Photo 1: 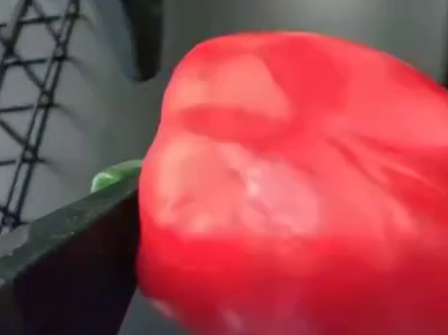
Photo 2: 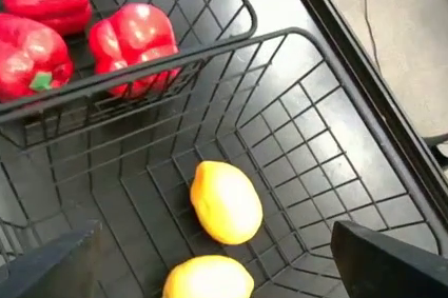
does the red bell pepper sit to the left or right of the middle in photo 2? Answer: left
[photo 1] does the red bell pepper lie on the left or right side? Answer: right
